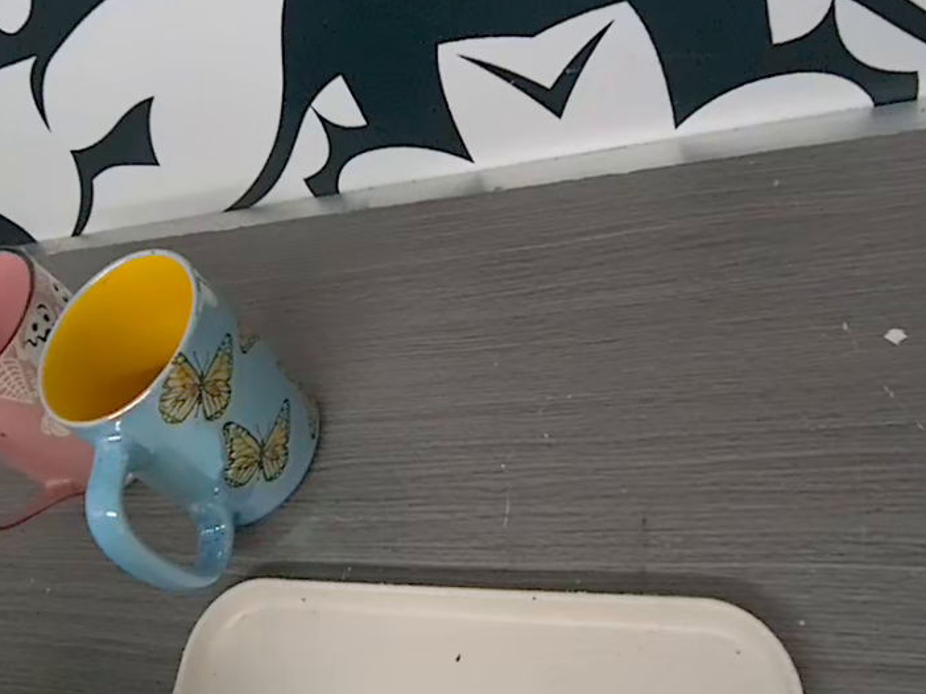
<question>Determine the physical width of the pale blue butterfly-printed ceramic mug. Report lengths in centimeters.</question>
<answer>12.7</answer>
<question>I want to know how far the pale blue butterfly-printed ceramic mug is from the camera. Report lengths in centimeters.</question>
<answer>37.0</answer>
